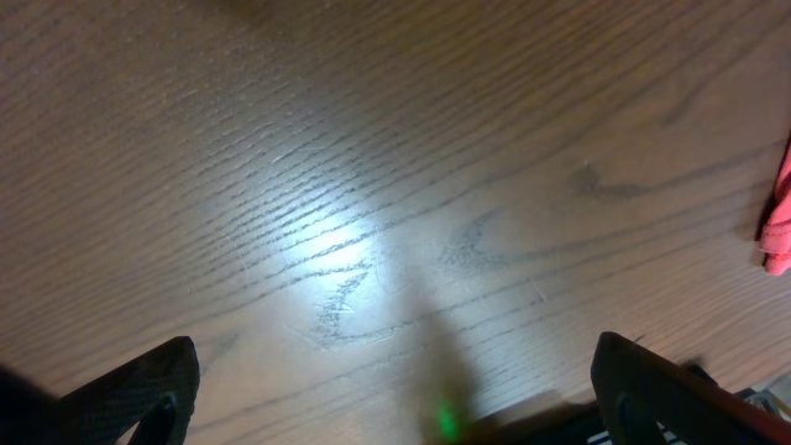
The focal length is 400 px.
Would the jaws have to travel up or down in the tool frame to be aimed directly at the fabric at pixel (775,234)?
down
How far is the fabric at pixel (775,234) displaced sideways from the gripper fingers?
right by 23.1cm
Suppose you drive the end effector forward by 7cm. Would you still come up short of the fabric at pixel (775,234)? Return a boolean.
true
